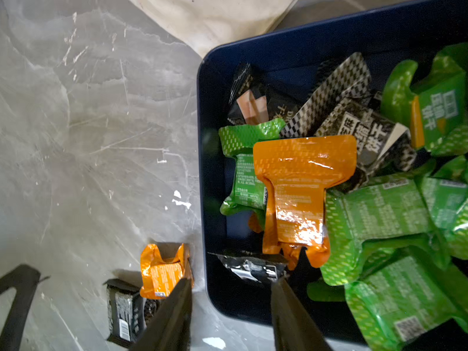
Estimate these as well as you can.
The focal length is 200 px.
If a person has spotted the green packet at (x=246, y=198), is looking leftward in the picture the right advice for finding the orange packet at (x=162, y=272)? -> yes
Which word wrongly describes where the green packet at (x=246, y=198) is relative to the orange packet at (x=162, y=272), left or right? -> left
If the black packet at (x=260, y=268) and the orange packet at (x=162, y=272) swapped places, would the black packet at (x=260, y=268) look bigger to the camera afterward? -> no
